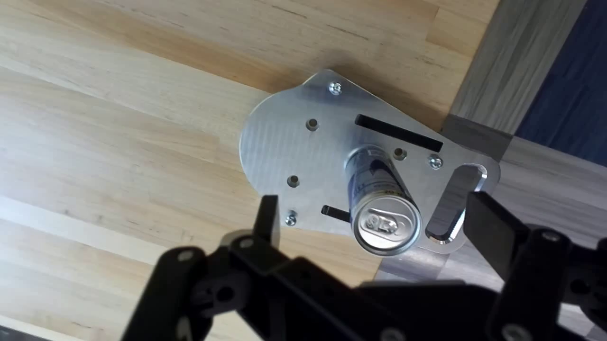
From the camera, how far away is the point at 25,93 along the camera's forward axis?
15.99 inches

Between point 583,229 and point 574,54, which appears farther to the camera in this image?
point 583,229

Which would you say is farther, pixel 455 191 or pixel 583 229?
pixel 583 229

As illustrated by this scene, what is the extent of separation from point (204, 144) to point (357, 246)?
22.8cm

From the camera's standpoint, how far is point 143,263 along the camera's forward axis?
18.51 inches

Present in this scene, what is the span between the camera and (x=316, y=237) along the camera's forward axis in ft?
1.438

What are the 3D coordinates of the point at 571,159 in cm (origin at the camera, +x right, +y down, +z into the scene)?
(84.6, -2.3, 110.8)

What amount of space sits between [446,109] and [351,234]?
0.178m

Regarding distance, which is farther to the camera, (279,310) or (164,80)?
(164,80)

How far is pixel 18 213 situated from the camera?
18.04 inches

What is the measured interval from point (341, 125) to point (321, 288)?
30.0 centimetres

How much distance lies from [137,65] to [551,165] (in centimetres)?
122.6

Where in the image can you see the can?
(385, 225)

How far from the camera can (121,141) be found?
0.416 meters

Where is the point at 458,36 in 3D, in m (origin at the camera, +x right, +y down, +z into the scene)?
(0.156, -0.133, 0.355)

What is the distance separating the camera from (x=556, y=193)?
115.2 cm

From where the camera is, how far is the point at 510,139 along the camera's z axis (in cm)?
110.0

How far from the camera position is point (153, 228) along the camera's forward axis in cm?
45.2
